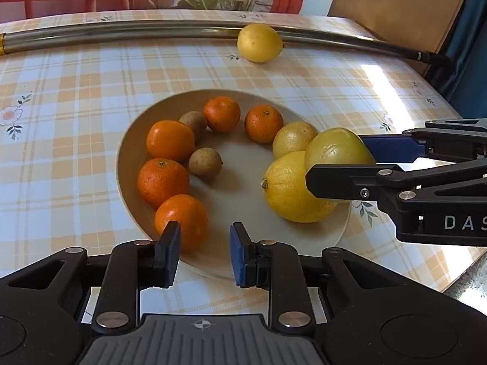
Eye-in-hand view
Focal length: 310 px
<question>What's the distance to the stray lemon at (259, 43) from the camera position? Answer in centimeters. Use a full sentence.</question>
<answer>The stray lemon at (259, 43) sits 36.6 cm from the camera.</answer>
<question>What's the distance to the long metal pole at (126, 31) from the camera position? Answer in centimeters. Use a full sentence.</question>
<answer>The long metal pole at (126, 31) sits 37.9 cm from the camera.</answer>
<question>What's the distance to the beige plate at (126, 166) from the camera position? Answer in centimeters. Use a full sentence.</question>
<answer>The beige plate at (126, 166) sits 22.5 cm from the camera.</answer>
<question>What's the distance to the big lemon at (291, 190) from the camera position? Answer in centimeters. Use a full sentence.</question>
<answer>The big lemon at (291, 190) sits 20.5 cm from the camera.</answer>
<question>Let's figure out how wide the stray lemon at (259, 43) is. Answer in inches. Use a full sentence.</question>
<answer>The stray lemon at (259, 43) is roughly 2.2 in across.</answer>
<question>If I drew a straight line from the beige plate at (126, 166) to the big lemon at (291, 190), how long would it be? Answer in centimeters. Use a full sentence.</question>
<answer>The actual distance between the beige plate at (126, 166) and the big lemon at (291, 190) is close to 12.0 cm.</answer>
